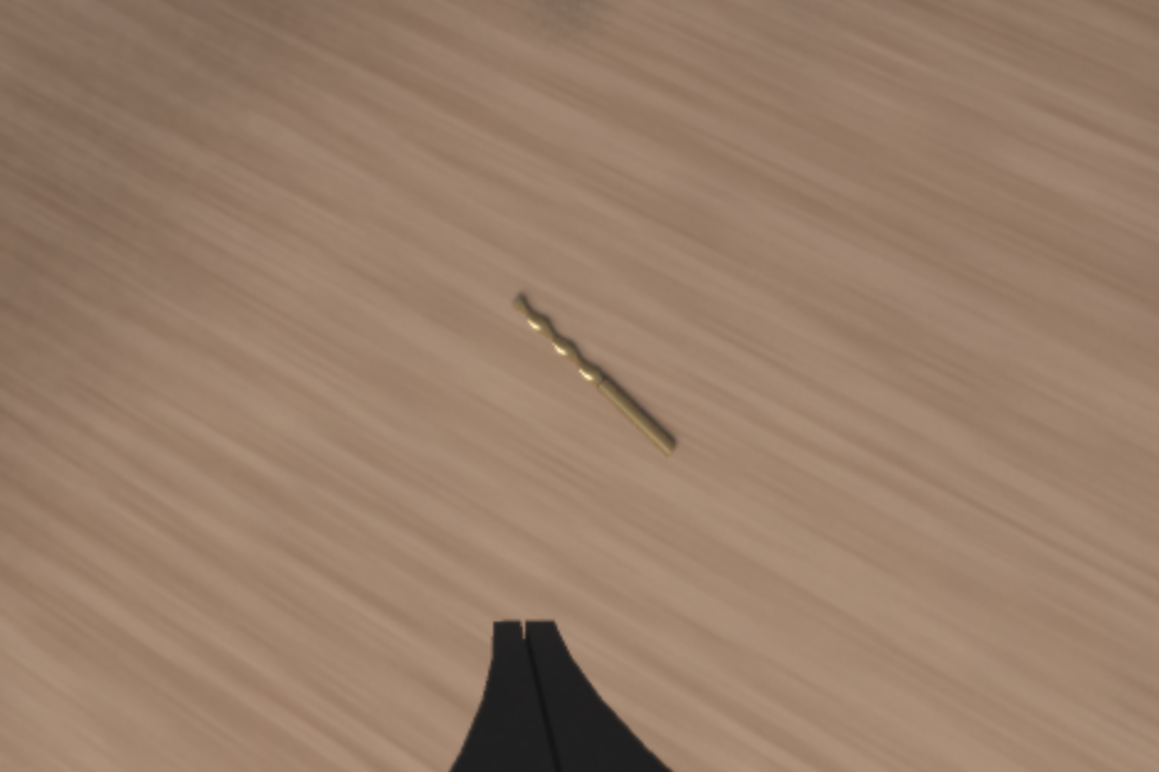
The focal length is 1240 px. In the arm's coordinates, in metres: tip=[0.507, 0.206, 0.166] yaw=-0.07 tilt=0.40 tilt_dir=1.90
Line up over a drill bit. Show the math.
Drill bit: pixel (600, 383)
Going straight down, the gripper lands at: (586, 591)
Error right in the picture ≈ 0.006 m
Error up in the picture ≈ 0.055 m
Picture right, in the arm's axes = (cos(yaw), sin(yaw)) = (cos(-0.07), sin(-0.07)) = (0.998, -0.070)
Picture up, in the arm's axes = (-sin(yaw), cos(yaw)) = (0.070, 0.998)
Move = error right × picture right + error up × picture up = 0.006 × (0.998, -0.070) + 0.055 × (0.070, 0.998) = (0.010, 0.054) m
New position = tip + move = (0.507, 0.206) + (0.010, 0.054) = (0.517, 0.260) m
Length of the move = √(0.010² + 0.054²) = 0.055 m
Already lined up (within 0.02 m)? 0.055 ≥ 0.02, so no
